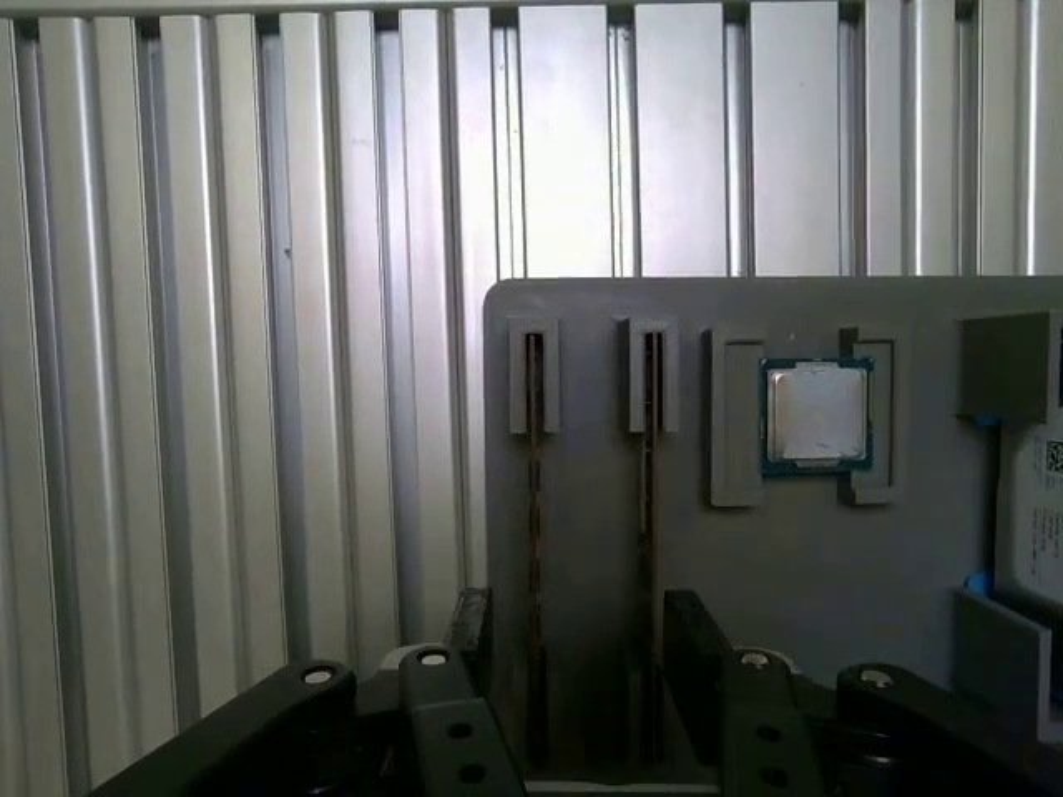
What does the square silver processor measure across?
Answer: About 3.3 centimetres
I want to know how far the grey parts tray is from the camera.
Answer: About 22.3 centimetres
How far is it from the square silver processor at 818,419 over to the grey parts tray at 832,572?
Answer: About 5.6 centimetres
